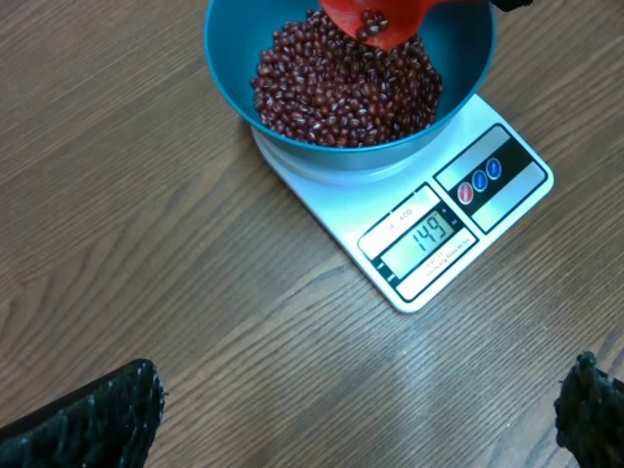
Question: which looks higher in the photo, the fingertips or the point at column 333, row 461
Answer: the fingertips

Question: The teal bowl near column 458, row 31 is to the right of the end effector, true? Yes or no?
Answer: yes

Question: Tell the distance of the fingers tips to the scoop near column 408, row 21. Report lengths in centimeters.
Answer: 19.6

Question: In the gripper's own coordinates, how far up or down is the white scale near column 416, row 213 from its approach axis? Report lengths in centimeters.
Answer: 4.3 down

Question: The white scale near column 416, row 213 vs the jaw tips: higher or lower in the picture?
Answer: higher

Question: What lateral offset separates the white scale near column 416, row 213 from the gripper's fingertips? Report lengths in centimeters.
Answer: 3.4 to the right

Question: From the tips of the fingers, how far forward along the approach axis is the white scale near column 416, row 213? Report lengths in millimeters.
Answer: 200

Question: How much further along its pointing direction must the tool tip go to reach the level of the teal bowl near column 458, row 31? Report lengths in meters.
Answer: 0.240

